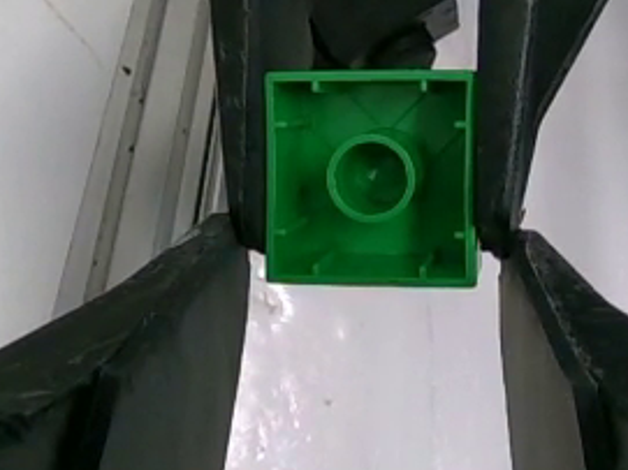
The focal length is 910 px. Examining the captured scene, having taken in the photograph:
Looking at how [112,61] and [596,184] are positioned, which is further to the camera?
[596,184]

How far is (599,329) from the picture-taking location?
0.096 metres

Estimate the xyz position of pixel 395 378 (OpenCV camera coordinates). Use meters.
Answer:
(0.047, 0.080, 0.519)

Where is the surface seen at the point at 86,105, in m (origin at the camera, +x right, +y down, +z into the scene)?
(-0.121, -0.070, 0.498)

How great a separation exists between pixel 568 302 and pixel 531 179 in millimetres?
552

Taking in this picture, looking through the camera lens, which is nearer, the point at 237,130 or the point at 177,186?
the point at 237,130

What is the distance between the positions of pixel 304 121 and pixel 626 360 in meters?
0.068

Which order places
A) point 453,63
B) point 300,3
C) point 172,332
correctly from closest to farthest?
point 172,332
point 300,3
point 453,63

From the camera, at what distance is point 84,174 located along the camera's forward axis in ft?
1.578

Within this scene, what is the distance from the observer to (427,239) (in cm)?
13.8

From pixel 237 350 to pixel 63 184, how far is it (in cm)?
35.5

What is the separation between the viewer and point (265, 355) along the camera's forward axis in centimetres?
48.2

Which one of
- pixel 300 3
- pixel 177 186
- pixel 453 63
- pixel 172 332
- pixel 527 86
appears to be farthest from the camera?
pixel 453 63

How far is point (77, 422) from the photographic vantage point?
0.078m

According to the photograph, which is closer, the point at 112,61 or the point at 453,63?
the point at 112,61

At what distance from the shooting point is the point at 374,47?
45.9cm

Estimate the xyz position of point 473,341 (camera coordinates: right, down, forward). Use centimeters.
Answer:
(9.9, 6.5, 56.2)

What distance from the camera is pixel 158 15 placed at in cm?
54.8

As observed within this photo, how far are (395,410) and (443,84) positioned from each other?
1.298ft

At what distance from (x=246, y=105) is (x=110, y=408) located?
62 millimetres

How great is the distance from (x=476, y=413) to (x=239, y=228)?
428 mm

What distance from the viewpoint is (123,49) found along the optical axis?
525 millimetres

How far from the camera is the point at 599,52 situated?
29.42 inches
